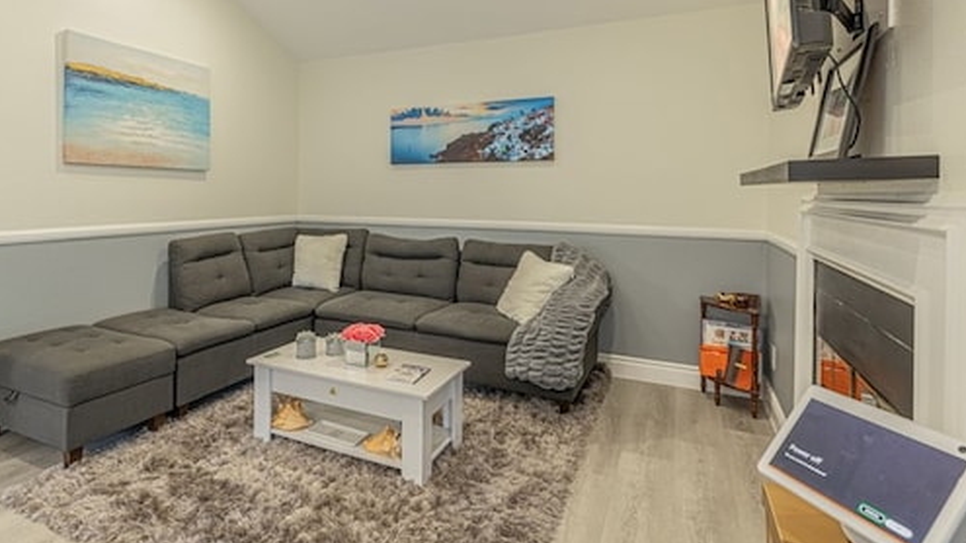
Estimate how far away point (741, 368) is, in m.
3.023
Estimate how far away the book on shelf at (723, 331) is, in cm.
309.6
